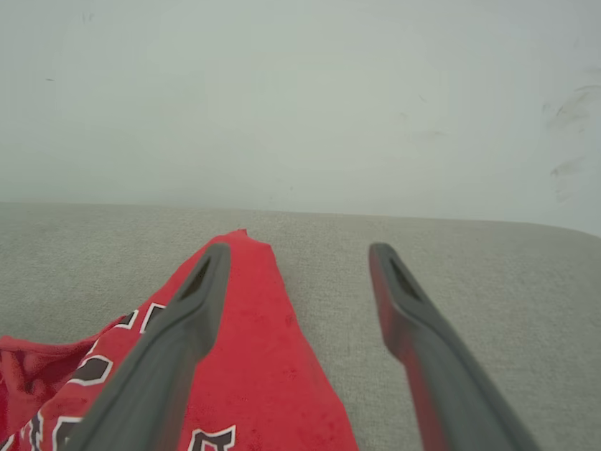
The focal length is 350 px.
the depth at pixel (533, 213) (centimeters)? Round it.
About 59 cm from the camera.

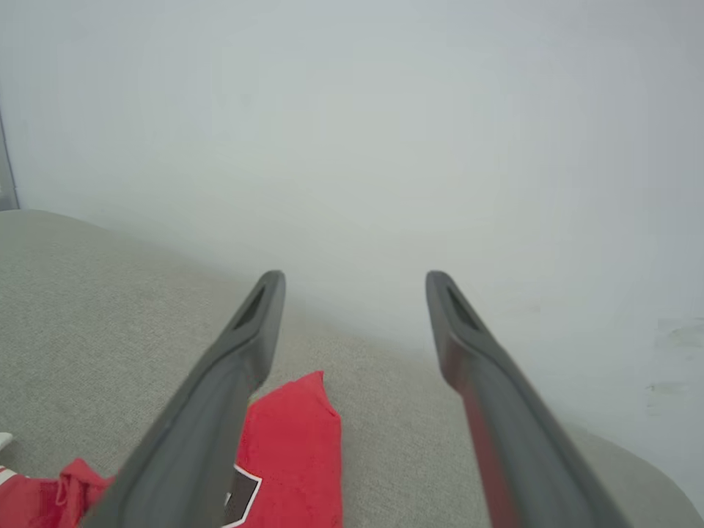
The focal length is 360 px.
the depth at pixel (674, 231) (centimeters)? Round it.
About 45 cm from the camera.

